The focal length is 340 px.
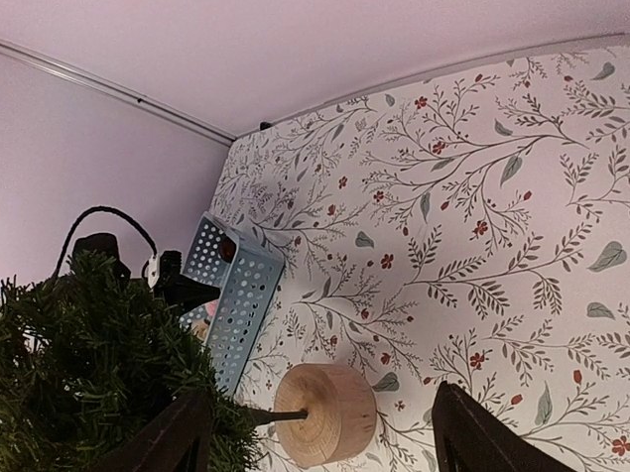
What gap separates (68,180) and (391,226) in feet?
2.522

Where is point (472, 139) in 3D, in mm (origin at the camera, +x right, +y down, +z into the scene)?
(157, -96, 302)

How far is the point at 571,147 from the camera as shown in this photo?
8.55 inches

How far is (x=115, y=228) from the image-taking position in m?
0.759

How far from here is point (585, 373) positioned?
0.169m

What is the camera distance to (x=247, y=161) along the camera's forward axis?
0.735m

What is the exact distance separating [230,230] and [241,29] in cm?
29.6

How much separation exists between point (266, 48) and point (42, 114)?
0.622 m

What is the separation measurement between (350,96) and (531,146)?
12.27 inches

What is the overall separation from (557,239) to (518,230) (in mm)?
36

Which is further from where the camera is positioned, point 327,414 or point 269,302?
point 269,302

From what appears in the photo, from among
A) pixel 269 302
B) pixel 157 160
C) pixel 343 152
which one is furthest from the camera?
pixel 157 160

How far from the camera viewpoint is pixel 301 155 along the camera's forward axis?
552 mm

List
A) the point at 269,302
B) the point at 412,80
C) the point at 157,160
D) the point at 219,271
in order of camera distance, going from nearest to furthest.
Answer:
the point at 412,80 < the point at 269,302 < the point at 219,271 < the point at 157,160

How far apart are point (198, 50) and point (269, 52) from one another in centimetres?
13.4

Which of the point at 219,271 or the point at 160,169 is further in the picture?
the point at 160,169

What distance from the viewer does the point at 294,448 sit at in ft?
0.978

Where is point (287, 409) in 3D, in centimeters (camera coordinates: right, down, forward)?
(-2.9, 18.3, 32.5)

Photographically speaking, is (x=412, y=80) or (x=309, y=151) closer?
(x=412, y=80)

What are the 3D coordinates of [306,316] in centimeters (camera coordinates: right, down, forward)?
(-1.1, 10.3, 42.4)

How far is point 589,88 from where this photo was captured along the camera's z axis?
208 mm

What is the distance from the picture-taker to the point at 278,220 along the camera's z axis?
54.7cm

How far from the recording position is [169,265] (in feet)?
1.341
